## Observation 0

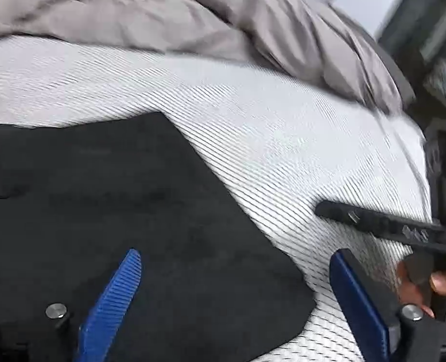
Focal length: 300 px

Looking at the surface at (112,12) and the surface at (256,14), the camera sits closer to the surface at (112,12).
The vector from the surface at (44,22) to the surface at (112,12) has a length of 16 centimeters.
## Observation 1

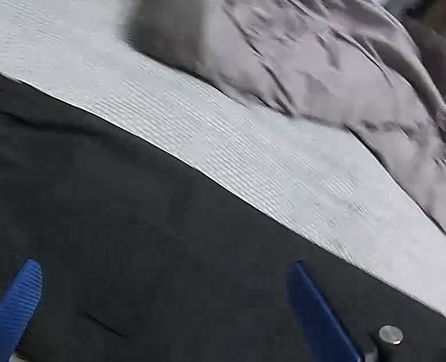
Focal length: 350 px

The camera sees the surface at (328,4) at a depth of 76 centimeters.
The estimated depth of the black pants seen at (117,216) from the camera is 26 centimeters.
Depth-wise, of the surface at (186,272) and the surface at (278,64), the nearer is the surface at (186,272).
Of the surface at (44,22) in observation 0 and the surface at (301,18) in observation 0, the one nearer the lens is the surface at (44,22) in observation 0.
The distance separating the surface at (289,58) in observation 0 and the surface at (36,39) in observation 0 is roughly 60 centimeters.
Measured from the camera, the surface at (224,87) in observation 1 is 52 centimeters away.
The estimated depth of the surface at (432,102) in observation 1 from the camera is 75 centimeters.
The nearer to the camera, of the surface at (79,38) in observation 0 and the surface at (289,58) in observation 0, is the surface at (79,38) in observation 0.
